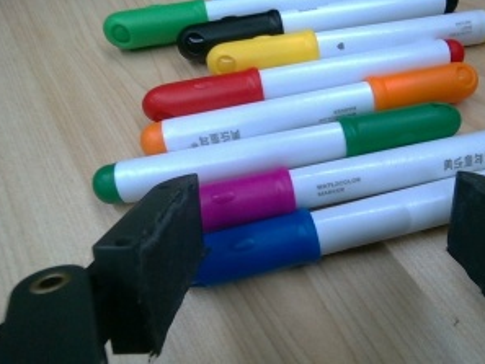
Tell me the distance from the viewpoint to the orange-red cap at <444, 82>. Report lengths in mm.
Approx. 140 mm.
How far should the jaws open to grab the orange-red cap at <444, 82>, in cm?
Approx. 1.3 cm.
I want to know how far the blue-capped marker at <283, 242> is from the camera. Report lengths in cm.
Approx. 10.8 cm.
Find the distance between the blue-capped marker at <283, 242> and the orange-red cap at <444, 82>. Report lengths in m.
Approx. 0.091 m.
